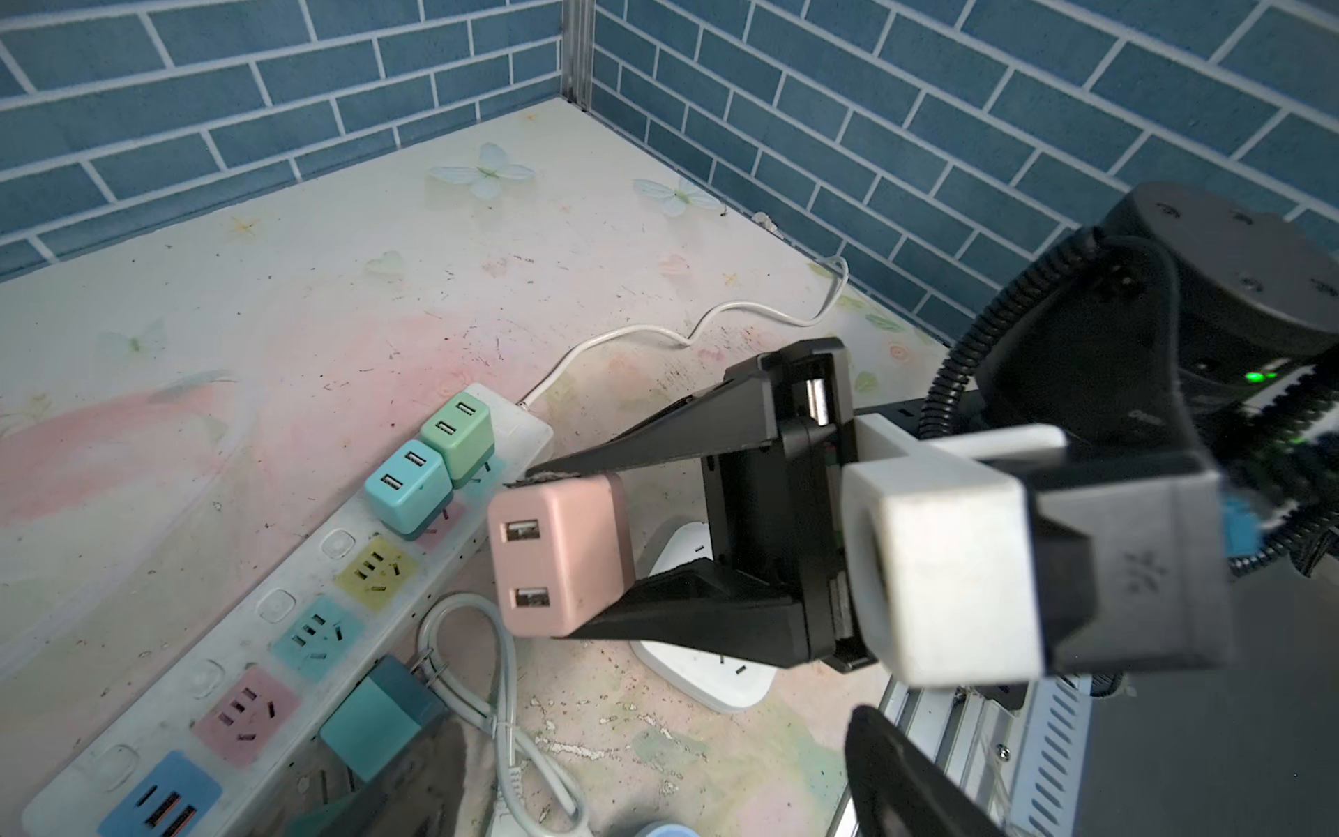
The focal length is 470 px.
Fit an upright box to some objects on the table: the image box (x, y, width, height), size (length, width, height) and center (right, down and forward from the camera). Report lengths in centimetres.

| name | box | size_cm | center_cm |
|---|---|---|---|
| teal cube | [364, 439, 89, 100] | [4.3, 3.0, 7.8] | [-16.2, 5.6, 29.5] |

